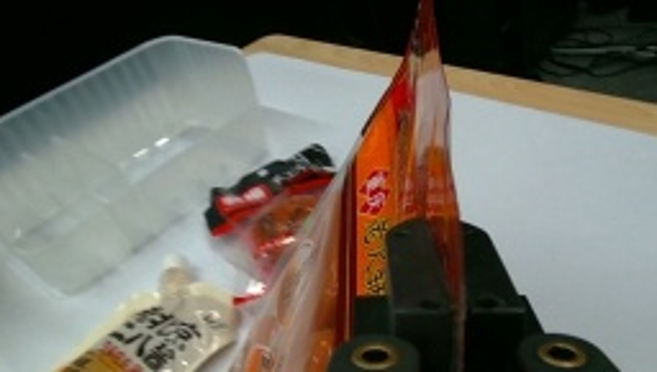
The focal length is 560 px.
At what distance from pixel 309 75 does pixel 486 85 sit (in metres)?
0.201

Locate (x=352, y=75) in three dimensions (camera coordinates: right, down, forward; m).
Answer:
(0.028, -0.119, 0.616)

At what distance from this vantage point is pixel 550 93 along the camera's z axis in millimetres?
522

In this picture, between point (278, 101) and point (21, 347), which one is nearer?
point (21, 347)

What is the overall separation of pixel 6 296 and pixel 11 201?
0.090 m

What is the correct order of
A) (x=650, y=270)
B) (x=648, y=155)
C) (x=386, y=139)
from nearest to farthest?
(x=386, y=139), (x=650, y=270), (x=648, y=155)

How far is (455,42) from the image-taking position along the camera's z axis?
1.791 meters

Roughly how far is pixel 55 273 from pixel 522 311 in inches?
15.96

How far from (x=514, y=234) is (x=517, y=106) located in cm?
16.7

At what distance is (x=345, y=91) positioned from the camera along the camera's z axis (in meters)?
0.590

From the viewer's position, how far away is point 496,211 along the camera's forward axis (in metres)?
0.384

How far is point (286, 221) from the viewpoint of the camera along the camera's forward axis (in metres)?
0.399

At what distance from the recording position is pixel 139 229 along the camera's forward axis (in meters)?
0.446

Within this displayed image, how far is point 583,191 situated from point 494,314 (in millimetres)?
344

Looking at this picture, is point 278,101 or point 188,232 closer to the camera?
point 188,232

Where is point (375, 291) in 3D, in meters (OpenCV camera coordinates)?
(0.010, 0.022, 0.116)

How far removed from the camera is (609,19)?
2053mm

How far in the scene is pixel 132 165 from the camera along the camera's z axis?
0.563m

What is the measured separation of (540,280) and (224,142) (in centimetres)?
28.0

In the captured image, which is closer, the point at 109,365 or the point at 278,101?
the point at 109,365

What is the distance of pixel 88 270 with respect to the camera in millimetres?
425

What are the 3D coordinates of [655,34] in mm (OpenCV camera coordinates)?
(1152, -536, 1886)

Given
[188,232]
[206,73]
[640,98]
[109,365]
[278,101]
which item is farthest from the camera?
[640,98]
